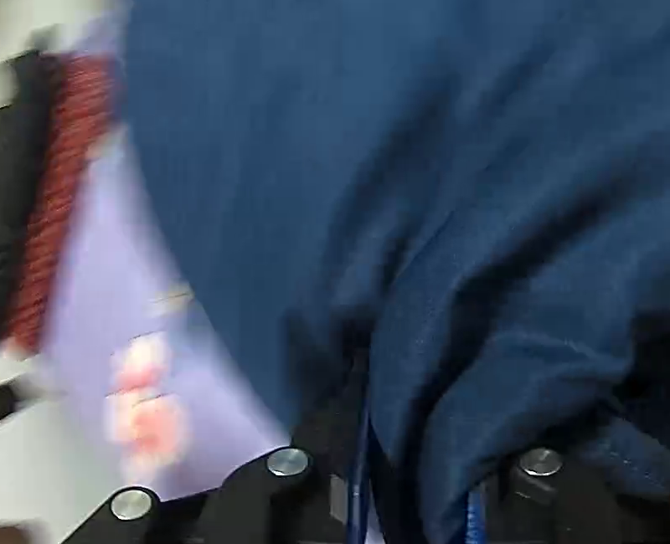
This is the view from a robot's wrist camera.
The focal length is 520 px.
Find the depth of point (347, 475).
about 3.1 inches

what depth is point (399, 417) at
about 3.6 inches

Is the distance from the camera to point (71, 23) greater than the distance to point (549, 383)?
yes

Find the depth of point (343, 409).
about 3.7 inches

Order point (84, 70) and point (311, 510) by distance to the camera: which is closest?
point (311, 510)

